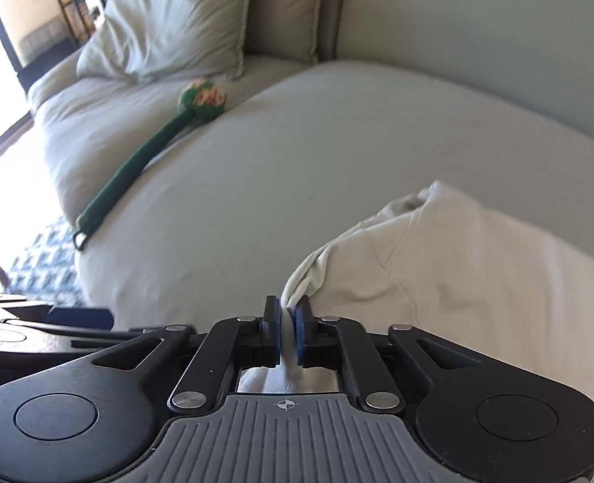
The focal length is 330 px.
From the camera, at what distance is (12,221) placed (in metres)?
1.07

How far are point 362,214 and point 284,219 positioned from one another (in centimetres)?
7.1

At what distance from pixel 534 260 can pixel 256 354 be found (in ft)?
0.69

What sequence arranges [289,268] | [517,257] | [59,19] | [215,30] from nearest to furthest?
[517,257] < [289,268] < [215,30] < [59,19]

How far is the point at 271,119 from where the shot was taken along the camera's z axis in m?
0.44

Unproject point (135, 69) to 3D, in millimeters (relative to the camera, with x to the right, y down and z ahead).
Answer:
(-430, -457, 709)

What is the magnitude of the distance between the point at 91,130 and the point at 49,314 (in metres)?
0.56

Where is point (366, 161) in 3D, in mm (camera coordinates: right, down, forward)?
(76, -87, 343)

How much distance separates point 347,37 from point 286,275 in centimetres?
58.0

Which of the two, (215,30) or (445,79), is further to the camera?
(215,30)

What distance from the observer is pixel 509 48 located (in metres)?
0.38

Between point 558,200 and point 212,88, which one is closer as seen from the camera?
point 558,200

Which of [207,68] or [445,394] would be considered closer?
[445,394]

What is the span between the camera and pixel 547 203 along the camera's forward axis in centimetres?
26.8

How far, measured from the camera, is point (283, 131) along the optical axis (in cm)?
41.2

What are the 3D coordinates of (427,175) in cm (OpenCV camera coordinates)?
(13.6, -6.8, 31.7)

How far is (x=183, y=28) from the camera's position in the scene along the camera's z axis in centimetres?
57.8

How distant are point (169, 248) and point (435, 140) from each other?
31.7cm

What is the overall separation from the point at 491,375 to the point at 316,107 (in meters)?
0.44

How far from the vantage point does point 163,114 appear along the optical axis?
52.0 cm

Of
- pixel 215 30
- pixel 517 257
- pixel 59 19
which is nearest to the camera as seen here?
pixel 517 257

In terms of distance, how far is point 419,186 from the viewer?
0.31 metres

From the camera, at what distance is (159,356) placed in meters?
0.07
